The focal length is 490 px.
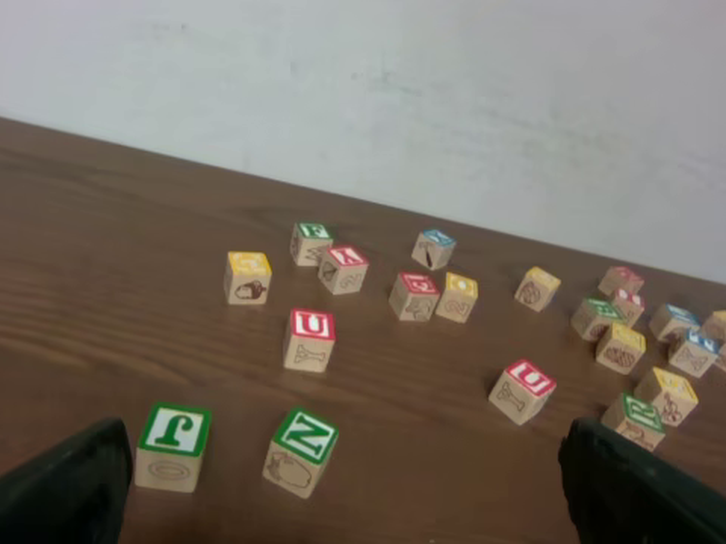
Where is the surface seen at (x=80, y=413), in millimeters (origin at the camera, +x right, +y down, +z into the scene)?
(-157, 79, 265)

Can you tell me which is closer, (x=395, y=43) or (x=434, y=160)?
(x=395, y=43)

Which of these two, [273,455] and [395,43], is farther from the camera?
[395,43]

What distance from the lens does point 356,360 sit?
0.366 m

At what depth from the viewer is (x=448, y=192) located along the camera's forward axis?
24.77 inches

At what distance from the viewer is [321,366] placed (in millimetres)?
342

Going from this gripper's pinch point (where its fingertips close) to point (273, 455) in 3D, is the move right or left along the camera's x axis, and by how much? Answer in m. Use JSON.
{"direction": "left", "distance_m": 0.042}

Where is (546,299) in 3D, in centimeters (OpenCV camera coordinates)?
(18.2, 2.8, 49.6)

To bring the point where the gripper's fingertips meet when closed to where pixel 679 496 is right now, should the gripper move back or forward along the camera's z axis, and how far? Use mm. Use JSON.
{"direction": "back", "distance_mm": 27}

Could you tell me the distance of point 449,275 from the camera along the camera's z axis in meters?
0.452

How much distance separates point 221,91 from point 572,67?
1.296 ft

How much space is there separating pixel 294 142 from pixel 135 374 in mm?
364

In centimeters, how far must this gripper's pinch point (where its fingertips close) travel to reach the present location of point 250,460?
19.9

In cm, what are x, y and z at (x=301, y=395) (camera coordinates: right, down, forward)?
(-4.1, 8.1, 32.2)

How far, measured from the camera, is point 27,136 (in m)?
0.524

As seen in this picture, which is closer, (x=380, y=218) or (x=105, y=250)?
(x=105, y=250)

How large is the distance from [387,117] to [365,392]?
353mm

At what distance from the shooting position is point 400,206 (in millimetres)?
634

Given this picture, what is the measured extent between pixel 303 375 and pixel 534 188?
43.0 cm

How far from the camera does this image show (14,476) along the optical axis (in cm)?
6.7

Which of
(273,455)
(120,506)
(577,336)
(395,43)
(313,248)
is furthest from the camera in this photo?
(395,43)

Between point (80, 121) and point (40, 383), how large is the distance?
39.8 cm

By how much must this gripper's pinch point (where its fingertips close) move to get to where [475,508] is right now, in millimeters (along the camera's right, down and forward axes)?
(70, 104, 192)

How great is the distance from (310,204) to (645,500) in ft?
1.709

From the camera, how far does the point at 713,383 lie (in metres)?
0.482

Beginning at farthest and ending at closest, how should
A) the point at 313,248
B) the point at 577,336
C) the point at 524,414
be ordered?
1. the point at 577,336
2. the point at 313,248
3. the point at 524,414

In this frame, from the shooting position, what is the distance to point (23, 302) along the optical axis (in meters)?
0.319
